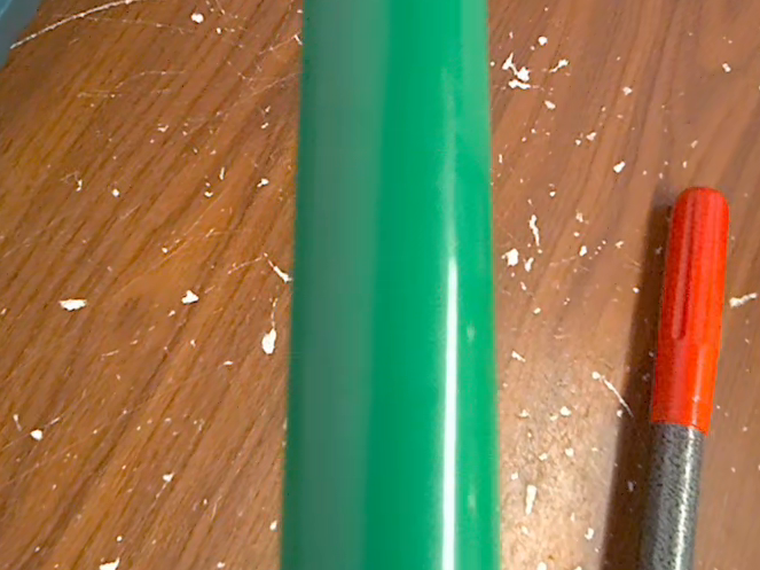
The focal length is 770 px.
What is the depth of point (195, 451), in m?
0.296
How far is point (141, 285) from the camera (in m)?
0.307
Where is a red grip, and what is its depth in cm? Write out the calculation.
Position in the image: (690, 330)
Endpoints: (682, 424), (702, 188)
Apparent size = √((702 - 682)² + (424 - 188)²) = 237 px
Actual size ≈ 10.5 cm
Depth = focal length × actual size / apparent size = 770 × 10.5 / 237 = 34.1 cm
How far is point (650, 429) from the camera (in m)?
0.354
